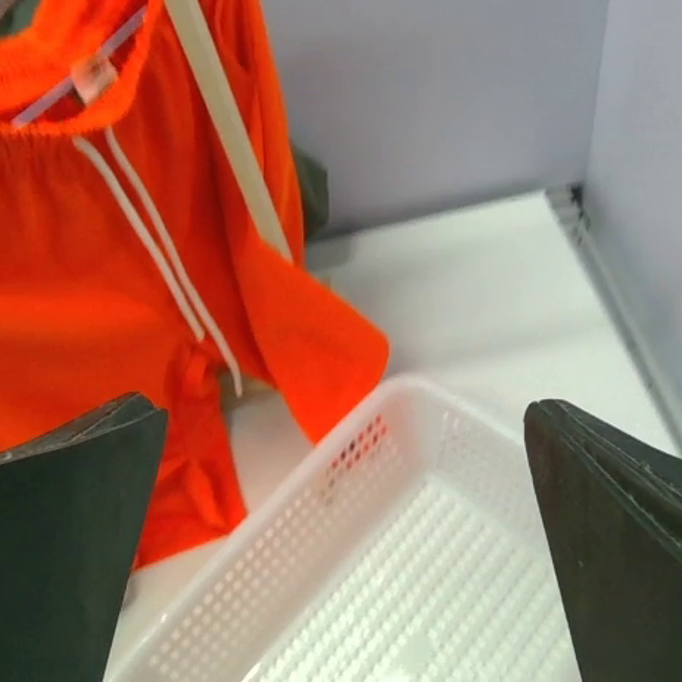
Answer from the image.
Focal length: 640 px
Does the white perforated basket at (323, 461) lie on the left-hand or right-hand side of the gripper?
left

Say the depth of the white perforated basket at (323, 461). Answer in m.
about 0.509 meters

